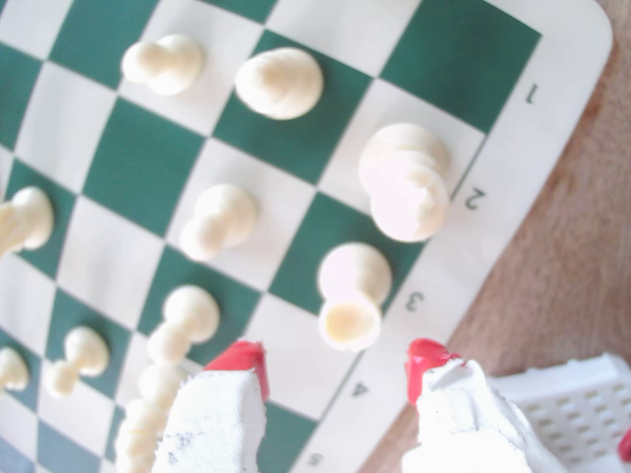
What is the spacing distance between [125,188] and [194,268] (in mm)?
35

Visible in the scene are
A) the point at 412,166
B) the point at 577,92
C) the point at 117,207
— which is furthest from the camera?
the point at 117,207

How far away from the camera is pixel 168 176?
163mm

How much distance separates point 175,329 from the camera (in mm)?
150

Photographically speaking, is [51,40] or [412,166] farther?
[51,40]

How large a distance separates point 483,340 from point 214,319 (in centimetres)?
8.8

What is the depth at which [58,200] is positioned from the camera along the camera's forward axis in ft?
0.556

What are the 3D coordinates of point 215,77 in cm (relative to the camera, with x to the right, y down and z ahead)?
(-3.0, -4.8, 15.3)

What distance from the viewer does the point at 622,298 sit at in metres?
0.159

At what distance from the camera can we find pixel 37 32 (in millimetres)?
154

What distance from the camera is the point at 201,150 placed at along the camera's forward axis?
0.159 metres

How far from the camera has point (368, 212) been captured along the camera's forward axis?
6.26 inches

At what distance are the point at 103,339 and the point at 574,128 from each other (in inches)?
6.93

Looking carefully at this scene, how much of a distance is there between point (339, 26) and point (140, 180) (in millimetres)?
78

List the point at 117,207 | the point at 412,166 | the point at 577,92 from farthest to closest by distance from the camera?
the point at 117,207 → the point at 577,92 → the point at 412,166

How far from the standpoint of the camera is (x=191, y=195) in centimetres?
16.4

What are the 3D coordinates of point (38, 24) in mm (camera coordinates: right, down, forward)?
(-103, -77, 153)

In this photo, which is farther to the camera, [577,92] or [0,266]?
[0,266]

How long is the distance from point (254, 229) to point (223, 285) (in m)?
0.022

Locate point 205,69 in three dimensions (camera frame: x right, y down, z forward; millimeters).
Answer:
(-34, -50, 153)

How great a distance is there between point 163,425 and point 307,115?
0.107 meters

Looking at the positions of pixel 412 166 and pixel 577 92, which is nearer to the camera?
pixel 412 166

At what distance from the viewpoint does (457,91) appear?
146 mm
